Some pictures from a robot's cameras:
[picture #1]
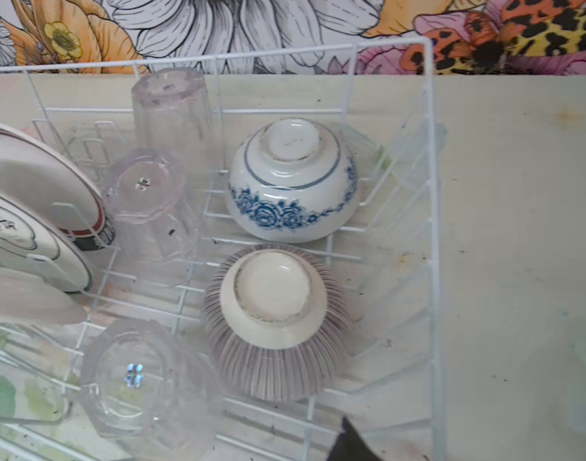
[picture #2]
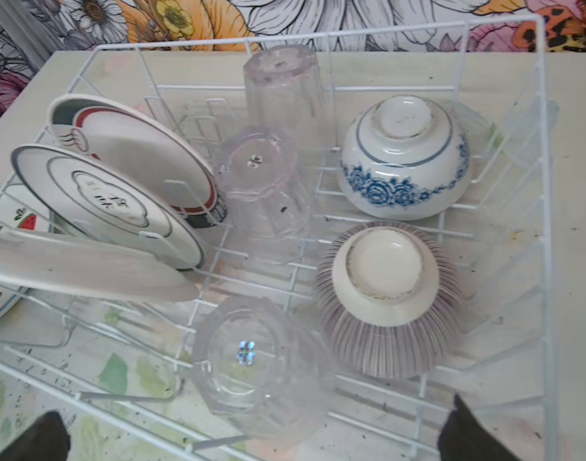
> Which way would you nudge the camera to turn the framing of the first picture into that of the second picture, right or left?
left
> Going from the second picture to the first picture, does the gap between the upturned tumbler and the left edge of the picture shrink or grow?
shrink
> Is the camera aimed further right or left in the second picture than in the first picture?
left
